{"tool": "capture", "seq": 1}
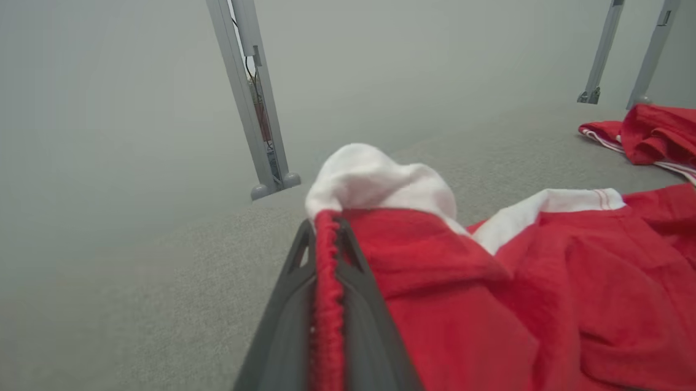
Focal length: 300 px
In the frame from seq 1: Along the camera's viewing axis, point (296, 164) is 68.4cm out.
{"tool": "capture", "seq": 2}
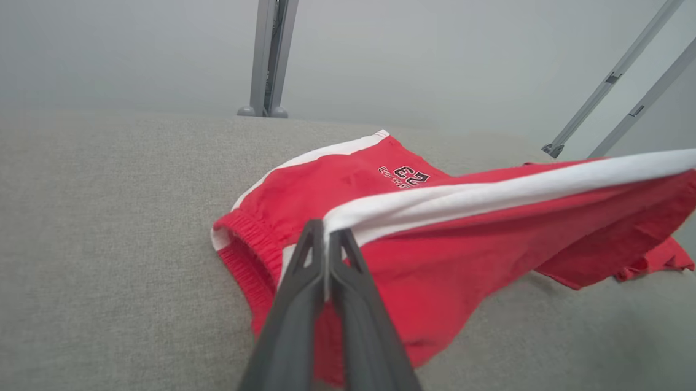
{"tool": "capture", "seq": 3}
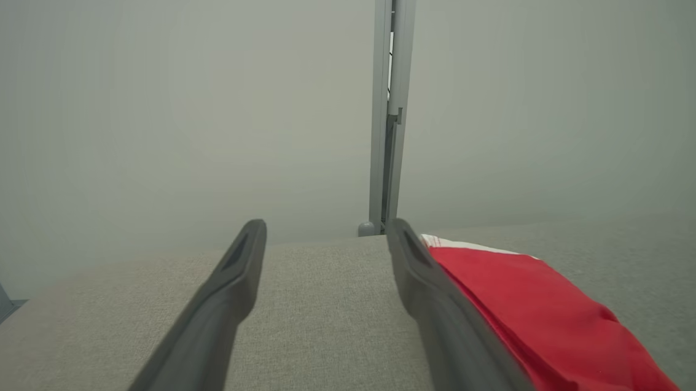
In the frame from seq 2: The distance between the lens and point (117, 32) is 50.2cm.
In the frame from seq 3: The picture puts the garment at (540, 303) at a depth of 23.5cm.
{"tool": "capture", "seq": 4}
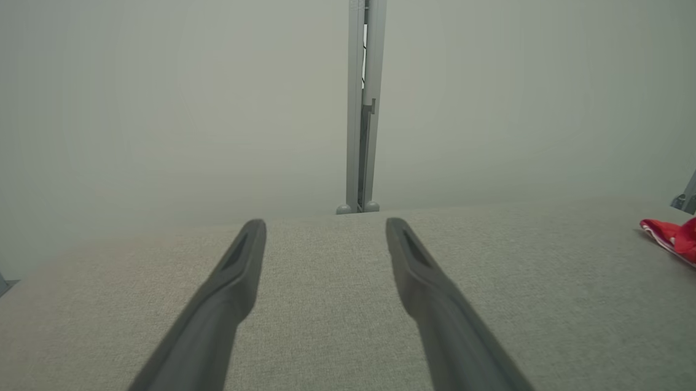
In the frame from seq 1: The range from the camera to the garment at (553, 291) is 14.4cm.
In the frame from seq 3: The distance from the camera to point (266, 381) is 22.0cm.
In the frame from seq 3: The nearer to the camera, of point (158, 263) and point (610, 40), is point (158, 263).
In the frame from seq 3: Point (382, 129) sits 65.8cm from the camera.
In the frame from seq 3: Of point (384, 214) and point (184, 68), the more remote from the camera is point (384, 214).
